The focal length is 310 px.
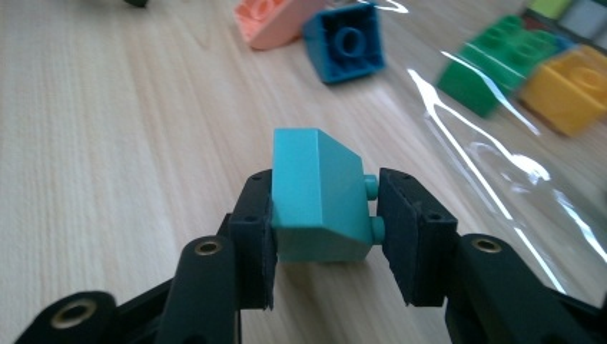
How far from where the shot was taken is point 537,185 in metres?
0.132

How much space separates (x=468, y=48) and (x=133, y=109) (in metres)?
0.164

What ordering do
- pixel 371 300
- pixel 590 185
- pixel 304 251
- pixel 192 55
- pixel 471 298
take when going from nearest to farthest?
pixel 471 298 → pixel 304 251 → pixel 371 300 → pixel 590 185 → pixel 192 55

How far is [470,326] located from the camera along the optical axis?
0.205 ft

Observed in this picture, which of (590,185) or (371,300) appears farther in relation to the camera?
(590,185)

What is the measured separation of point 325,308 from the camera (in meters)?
0.109

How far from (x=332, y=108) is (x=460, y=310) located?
4.27 inches

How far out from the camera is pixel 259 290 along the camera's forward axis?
7.0 cm

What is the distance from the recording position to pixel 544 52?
0.475 feet

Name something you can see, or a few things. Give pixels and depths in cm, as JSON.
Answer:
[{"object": "green brick", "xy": [494, 70], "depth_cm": 14.2}, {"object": "yellow brick", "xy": [573, 86], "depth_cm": 13.5}, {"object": "peach brick", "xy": [277, 22], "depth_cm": 16.4}, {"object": "teal brick", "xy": [319, 197], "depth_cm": 7.6}]

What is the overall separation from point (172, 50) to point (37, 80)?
7.0 centimetres

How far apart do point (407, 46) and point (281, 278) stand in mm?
143

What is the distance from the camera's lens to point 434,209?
72 millimetres

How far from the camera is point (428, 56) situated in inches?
6.75

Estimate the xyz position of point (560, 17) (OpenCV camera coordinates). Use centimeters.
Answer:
(12.9, -7.7, 15.5)

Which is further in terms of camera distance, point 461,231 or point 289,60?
point 289,60

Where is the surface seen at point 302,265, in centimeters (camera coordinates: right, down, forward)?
(0.0, 3.5, 11.6)

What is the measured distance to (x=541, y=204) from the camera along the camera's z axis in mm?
128
